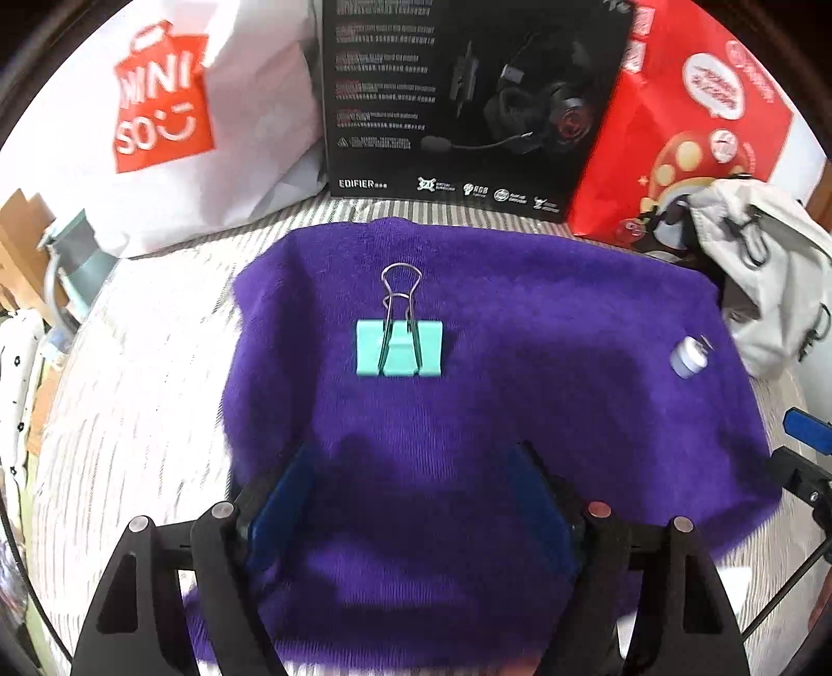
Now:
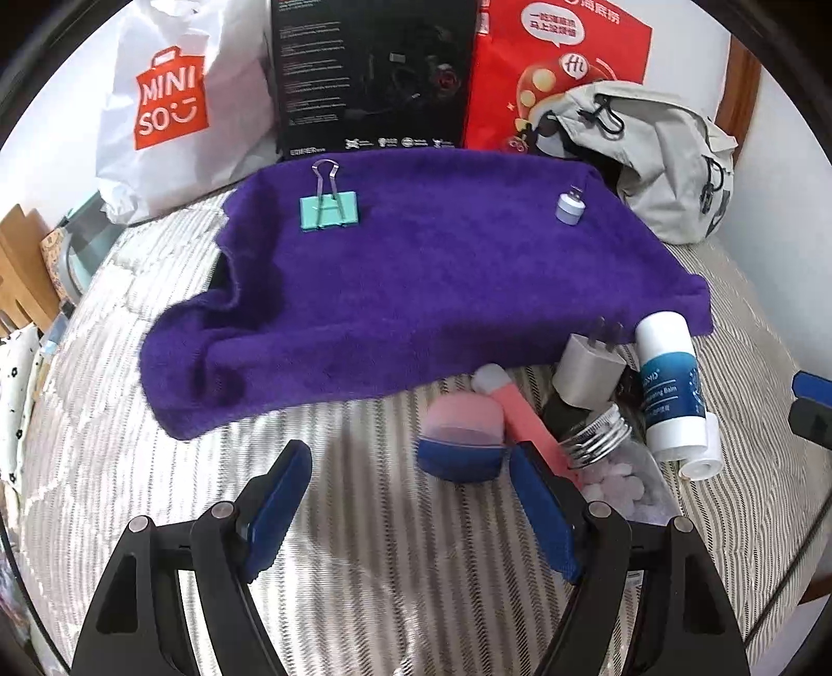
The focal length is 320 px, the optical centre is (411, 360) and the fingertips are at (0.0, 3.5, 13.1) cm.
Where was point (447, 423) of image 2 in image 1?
out of view
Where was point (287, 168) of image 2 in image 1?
[331, 240]
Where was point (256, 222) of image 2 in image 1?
[282, 362]
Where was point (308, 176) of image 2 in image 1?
[367, 270]
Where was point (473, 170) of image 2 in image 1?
[593, 277]
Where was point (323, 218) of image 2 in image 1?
[390, 361]
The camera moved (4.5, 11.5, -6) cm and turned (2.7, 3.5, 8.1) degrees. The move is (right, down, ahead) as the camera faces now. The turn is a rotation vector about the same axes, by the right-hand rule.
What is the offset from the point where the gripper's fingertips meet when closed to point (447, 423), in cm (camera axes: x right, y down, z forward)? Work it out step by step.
In image 1: out of view, so can't triangulate
Depth by eye ≈ 13.2 cm
Right of the camera = (x − centre x) × depth ÷ focal length = (447 − 411) × 13.2 ÷ 320 = 1.5 cm
Down from the camera = (y − centre y) × depth ÷ focal length = (423 − 360) × 13.2 ÷ 320 = 2.6 cm
Offset = (right, down, depth) − fingertips = (1.5, 2.6, 13.2) − (0.0, 3.5, 13.1) = (1.5, -0.9, 0.1) cm
Would the fingertips close on that exact spot? yes
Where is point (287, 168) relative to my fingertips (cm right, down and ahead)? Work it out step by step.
In image 1: (331, 240)
Lens distortion: too large to triangulate
Depth by eye ≈ 22.7 cm
Right of the camera ≈ -10.8 cm
Down from the camera ≈ -16.7 cm
Offset = (right, down, depth) − fingertips = (-10.8, -16.7, 22.7) − (0.0, 3.5, 13.1) = (-10.8, -20.2, 9.6) cm
Would the fingertips close on that exact spot? no
